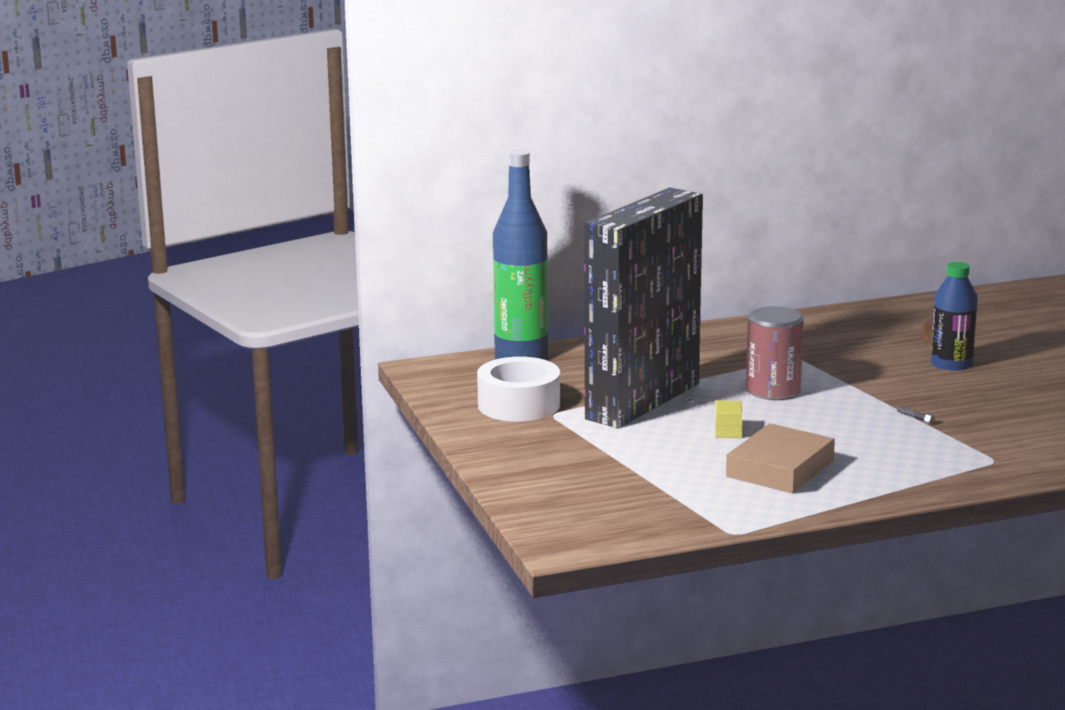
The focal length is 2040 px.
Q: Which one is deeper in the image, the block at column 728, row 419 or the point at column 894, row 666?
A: The point at column 894, row 666.
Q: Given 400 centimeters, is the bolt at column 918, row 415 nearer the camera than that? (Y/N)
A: Y.
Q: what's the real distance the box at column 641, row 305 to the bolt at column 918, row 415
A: 39 centimeters.
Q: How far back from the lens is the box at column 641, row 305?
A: 262 centimeters.
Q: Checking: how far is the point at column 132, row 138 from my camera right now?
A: 515 centimeters.
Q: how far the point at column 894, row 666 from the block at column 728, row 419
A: 85 centimeters.
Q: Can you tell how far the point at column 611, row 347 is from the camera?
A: 261 centimeters.
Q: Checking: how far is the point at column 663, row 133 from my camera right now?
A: 294 centimeters.
